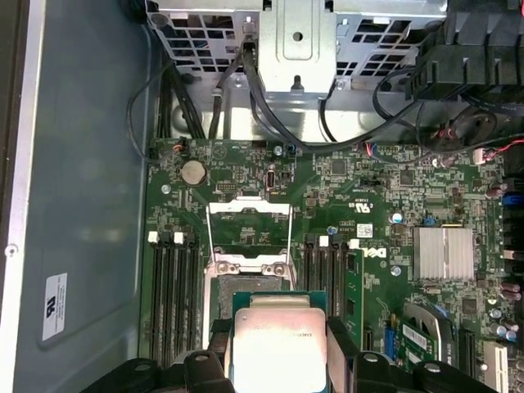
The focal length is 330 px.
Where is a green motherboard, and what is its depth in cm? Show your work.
Location: (350, 225)
Edges: (144, 251), (502, 266)
Span in pixels = √((502 − 144)² + (266 − 251)²) = 358 px
Actual span ≈ 29.9 cm
Depth = focal length × actual span / span in pixels = 330 × 29.9 / 358 = 27.6 cm
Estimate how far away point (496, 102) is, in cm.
20.6
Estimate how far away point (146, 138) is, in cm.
27.4
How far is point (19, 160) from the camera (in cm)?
12.6
